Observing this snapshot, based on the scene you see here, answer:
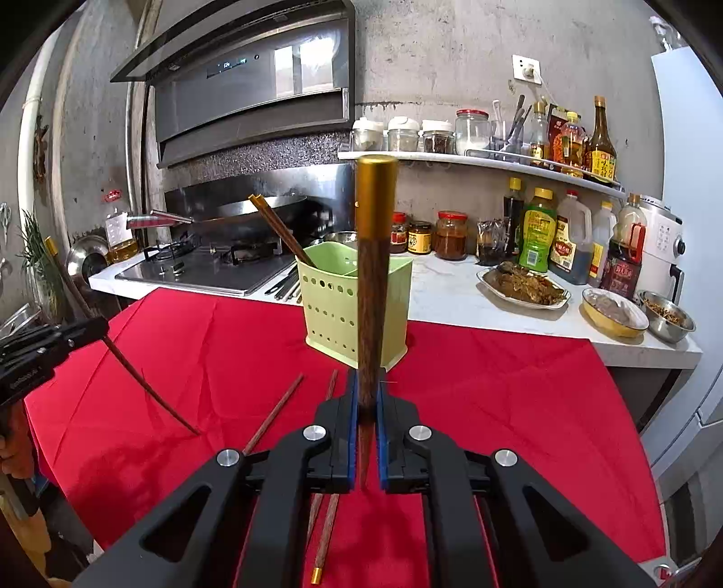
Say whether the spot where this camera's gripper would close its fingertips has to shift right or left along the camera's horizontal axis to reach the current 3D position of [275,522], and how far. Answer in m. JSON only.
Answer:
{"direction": "left", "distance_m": 0.020}

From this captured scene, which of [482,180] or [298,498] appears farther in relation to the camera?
[482,180]

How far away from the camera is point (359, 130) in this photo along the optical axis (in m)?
0.62

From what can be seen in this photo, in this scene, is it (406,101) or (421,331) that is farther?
(406,101)

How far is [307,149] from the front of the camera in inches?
30.48

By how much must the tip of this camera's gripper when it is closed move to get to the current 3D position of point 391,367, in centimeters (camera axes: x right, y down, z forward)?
(3.3, 4.0, 23.2)

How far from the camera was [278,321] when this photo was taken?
0.46 m

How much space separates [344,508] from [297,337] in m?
0.27

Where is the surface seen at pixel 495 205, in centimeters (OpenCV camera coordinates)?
(38.4, -30.4, 71.3)

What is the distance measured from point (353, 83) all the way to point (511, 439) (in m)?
0.90

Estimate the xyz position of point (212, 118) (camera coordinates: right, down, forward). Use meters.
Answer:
(-0.554, -0.692, 0.720)

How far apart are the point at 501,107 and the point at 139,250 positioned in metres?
1.62

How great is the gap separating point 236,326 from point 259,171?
0.67 meters

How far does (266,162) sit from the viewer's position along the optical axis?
82.4cm

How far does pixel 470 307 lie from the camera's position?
0.51m

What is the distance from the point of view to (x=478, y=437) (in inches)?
10.05

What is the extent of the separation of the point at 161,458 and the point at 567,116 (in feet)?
3.46

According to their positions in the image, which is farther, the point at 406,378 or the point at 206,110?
the point at 206,110

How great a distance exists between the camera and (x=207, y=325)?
1.477ft

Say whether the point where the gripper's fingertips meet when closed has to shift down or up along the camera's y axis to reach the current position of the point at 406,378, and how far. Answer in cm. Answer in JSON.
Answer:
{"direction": "down", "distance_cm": 5.1}

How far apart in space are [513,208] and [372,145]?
16.68 inches

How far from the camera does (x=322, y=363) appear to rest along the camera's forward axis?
0.37 m

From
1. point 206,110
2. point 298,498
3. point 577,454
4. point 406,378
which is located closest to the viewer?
point 298,498

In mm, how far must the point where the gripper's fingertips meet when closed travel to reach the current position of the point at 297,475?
72

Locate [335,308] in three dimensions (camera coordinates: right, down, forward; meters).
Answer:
(-0.036, -0.001, 0.341)

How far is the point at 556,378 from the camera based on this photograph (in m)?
0.32

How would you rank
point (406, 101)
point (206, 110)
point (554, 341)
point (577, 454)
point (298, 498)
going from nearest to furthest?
1. point (298, 498)
2. point (577, 454)
3. point (554, 341)
4. point (406, 101)
5. point (206, 110)
